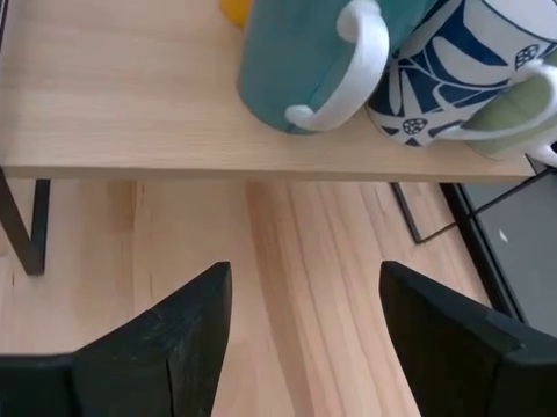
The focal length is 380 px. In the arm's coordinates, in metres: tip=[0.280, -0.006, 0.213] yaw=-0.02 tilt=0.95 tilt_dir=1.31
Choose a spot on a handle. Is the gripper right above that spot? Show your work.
Handle: at (361, 24)
Spot straight below the gripper: (196, 378)
Error right in the image ≈ 0.023 m
Error up in the image ≈ 0.110 m
Image right, in the arm's axes = (cos(yaw), sin(yaw)) = (cos(-0.02), sin(-0.02)) = (1.000, -0.020)
Image up, in the arm's axes = (-sin(yaw), cos(yaw)) = (0.020, 1.000)
Move = error right × image right + error up × image up = 0.023 × (1.000, -0.020) + 0.110 × (0.020, 1.000) = (0.025, 0.110) m
Target = tip + move = (0.280, -0.006) + (0.025, 0.110) = (0.305, 0.104) m
Distance to move = √(0.025² + 0.110²) = 0.113 m
Lined up (within 0.02 m)? 0.113 ≥ 0.02, so no
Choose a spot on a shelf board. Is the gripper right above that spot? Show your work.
Shelf board: at (118, 105)
Spot straight below the gripper: (196, 378)
Error right in the image ≈ -0.081 m
Error up in the image ≈ 0.124 m
Image right, in the arm's axes = (cos(yaw), sin(yaw)) = (cos(-0.02), sin(-0.02)) = (1.000, -0.020)
Image up, in the arm's axes = (-sin(yaw), cos(yaw)) = (0.020, 1.000)
Move = error right × image right + error up × image up = -0.081 × (1.000, -0.020) + 0.124 × (0.020, 1.000) = (-0.079, 0.126) m
Target = tip + move = (0.280, -0.006) + (-0.079, 0.126) = (0.201, 0.120) m
Distance to move = √((-0.079)² + 0.126²) = 0.149 m
Lined up (within 0.02 m)? 0.149 ≥ 0.02, so no
